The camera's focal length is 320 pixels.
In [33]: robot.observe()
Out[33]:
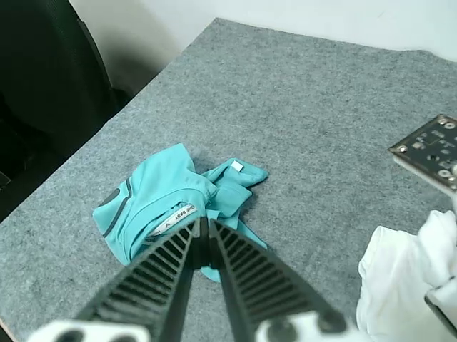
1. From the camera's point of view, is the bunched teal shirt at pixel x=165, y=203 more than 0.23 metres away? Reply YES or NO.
YES
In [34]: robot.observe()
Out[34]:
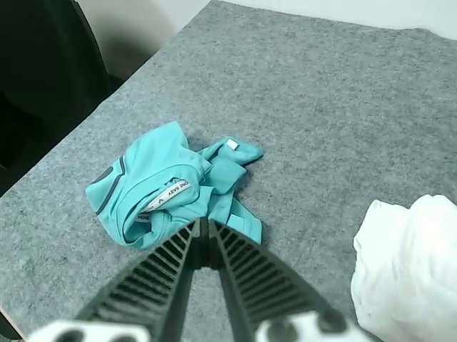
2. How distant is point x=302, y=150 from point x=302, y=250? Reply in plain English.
They're about 0.125 metres apart.
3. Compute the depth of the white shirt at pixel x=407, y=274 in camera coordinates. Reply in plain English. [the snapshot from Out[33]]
Roughly 0.282 metres from the viewpoint.
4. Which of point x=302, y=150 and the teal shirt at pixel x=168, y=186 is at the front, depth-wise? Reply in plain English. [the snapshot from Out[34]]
Looks like the teal shirt at pixel x=168, y=186.
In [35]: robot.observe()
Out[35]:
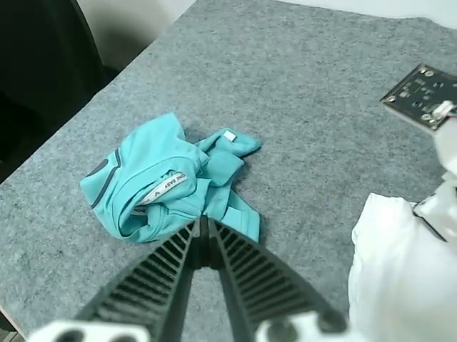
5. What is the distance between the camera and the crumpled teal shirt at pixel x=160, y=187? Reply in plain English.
Somewhere near 0.319 metres.
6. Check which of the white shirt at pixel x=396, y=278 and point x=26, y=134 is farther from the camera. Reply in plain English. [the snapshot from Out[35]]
Point x=26, y=134 is further away.
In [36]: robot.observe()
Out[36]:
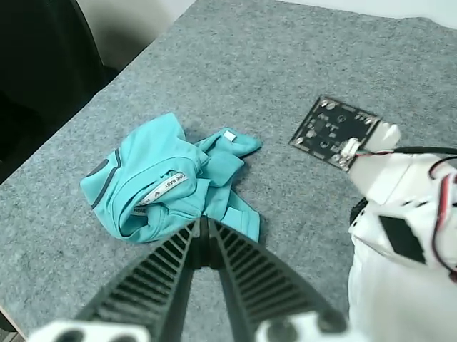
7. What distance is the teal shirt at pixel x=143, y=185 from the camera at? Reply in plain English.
Roughly 0.326 metres from the viewpoint.
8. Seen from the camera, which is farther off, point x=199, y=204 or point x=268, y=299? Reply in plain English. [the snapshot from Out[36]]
It's point x=199, y=204.
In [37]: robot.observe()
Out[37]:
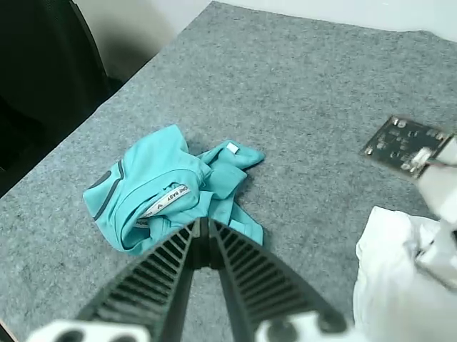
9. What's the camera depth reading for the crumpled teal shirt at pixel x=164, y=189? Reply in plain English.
About 0.327 metres from the camera.
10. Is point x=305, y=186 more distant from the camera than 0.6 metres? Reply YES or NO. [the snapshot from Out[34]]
NO
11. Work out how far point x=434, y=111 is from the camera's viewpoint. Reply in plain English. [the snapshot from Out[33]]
0.409 metres from the camera.
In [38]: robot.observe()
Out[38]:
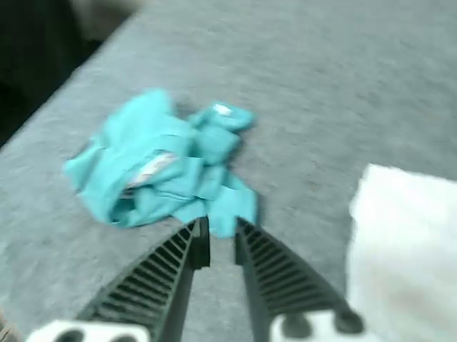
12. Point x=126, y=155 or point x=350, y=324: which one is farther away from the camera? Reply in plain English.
Probably point x=126, y=155.
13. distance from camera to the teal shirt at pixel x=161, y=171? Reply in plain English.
I'd say 0.300 metres.
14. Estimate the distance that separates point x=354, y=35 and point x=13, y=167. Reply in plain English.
Straight line: 0.445 metres.
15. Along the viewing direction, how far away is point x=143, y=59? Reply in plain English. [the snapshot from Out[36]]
It's about 0.526 metres away.
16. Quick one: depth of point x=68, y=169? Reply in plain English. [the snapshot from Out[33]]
I'd say 0.468 metres.
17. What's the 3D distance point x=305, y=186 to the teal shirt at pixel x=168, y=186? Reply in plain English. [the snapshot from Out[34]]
Around 0.149 metres, point to point.
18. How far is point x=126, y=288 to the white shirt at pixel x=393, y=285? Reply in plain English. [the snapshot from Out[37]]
They're about 0.247 metres apart.
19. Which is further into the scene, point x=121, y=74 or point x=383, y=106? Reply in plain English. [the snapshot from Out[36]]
Point x=121, y=74, by depth.
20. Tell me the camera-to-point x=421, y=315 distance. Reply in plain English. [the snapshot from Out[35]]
Roughly 0.257 metres.
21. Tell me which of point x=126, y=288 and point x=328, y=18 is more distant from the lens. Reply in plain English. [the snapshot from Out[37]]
It would be point x=328, y=18.
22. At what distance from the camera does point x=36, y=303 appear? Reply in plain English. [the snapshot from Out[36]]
Roughly 0.332 metres.
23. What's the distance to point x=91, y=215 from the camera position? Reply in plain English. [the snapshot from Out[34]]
It's about 0.389 metres away.
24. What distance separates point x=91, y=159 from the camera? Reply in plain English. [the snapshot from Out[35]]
It's roughly 0.426 metres from the lens.
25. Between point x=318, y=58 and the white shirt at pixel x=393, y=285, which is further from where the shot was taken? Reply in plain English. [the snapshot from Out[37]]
Point x=318, y=58, it's more distant.
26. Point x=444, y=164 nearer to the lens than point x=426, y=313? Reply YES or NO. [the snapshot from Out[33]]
YES
